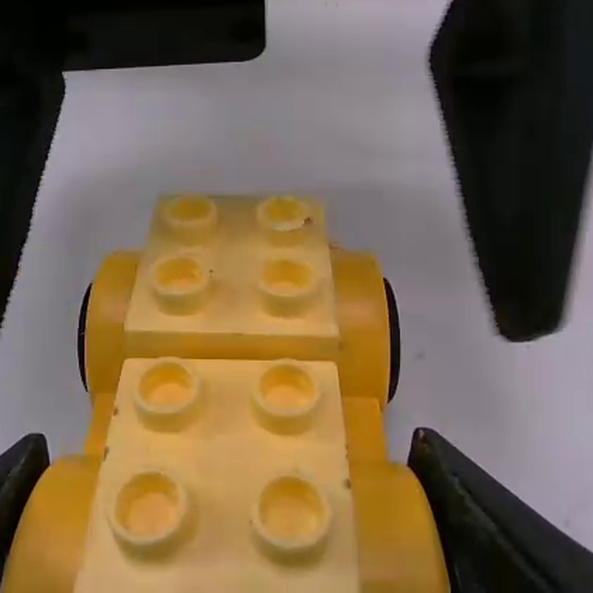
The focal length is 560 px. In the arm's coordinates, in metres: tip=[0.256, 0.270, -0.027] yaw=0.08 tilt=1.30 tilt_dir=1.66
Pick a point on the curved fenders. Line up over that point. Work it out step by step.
Curved fenders: pixel (111, 323)
Where the gripper would land: (231, 463)
Gap right in the image: about -0.020 m
Gap up in the image: about 0.020 m
Image right, in the arm's axes = (cos(yaw), sin(yaw)) = (cos(0.08), sin(0.08)) = (0.997, 0.080)
Image up, in the arm's axes = (-sin(yaw), cos(yaw)) = (-0.080, 0.997)
Move = gap right * image right + gap up * image up = -0.020 * (0.997, 0.080) + 0.020 * (-0.080, 0.997) = (-0.022, 0.018) m
New position = tip + move = (0.256, 0.270) + (-0.022, 0.018) = (0.234, 0.288) m
Distance to move = sqrt((-0.022)^2 + 0.018^2) = 0.028 m
Lined up to begin with (within 0.02 m)? 0.028 >= 0.02, so no
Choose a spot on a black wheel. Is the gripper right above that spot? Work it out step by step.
Black wheel: pixel (395, 337)
Where the gripper would land: (231, 463)
Gap right in the image: about 0.032 m
Gap up in the image: about 0.022 m
Image right, in the arm's axes = (cos(yaw), sin(yaw)) = (cos(0.08), sin(0.08)) = (0.997, 0.080)
Image up, in the arm's axes = (-sin(yaw), cos(yaw)) = (-0.080, 0.997)
Move = gap right * image right + gap up * image up = 0.032 * (0.997, 0.080) + 0.022 * (-0.080, 0.997) = (0.030, 0.024) m
New position = tip + move = (0.256, 0.270) + (0.030, 0.024) = (0.286, 0.294) m
Distance to move = sqrt(0.030^2 + 0.024^2) = 0.038 m
Lined up (within 0.02 m)? 0.038 >= 0.02, so no
